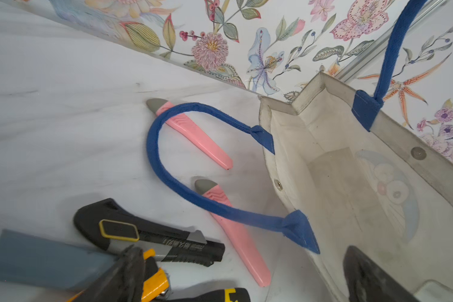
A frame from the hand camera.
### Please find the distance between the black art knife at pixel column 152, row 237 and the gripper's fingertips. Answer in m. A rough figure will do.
0.14 m

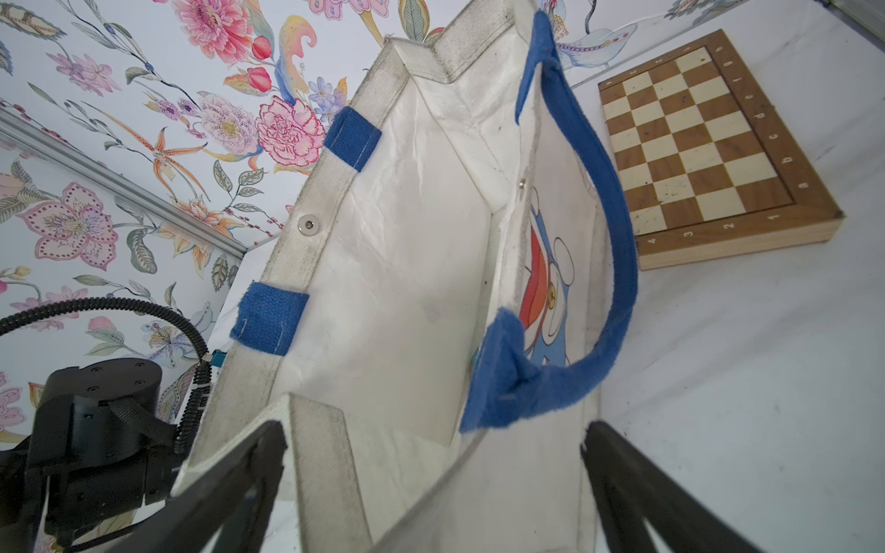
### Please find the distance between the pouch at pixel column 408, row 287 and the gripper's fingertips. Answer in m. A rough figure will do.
0.18 m

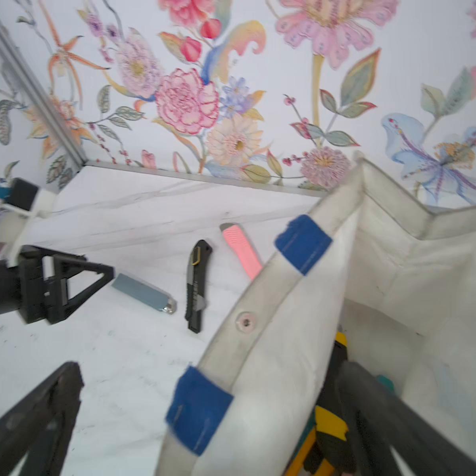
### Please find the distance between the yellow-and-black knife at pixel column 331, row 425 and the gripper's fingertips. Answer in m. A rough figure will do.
0.25 m

